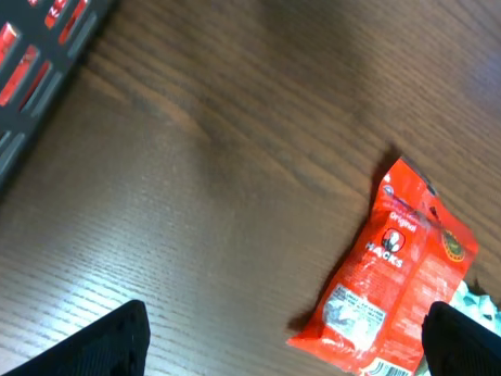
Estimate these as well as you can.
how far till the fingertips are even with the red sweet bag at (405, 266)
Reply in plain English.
Counting only the direction the gripper points, the red sweet bag at (405, 266) is ahead of the jaw tips by 14.2 centimetres.
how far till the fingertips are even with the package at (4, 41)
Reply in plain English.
Counting only the direction the gripper points, the package at (4, 41) is ahead of the jaw tips by 5.4 centimetres.
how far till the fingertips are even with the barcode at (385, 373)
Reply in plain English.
Counting only the direction the gripper points, the barcode at (385, 373) is ahead of the jaw tips by 11.1 centimetres.
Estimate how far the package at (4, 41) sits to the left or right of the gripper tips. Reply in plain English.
Taken left-right from the claw, the package at (4, 41) is located 9.1 centimetres to the left.
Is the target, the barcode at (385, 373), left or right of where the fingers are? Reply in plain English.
To reach the barcode at (385, 373), the hand has to go right.
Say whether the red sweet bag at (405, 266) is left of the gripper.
Nope
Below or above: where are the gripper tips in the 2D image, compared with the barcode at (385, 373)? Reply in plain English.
The gripper tips appear above the barcode at (385, 373) in the 2D image.
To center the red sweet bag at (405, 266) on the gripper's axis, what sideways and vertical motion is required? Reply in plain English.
To center the red sweet bag at (405, 266) on the tool axis, the gripper moves 9.1 centimetres to the right and 9.1 centimetres down.
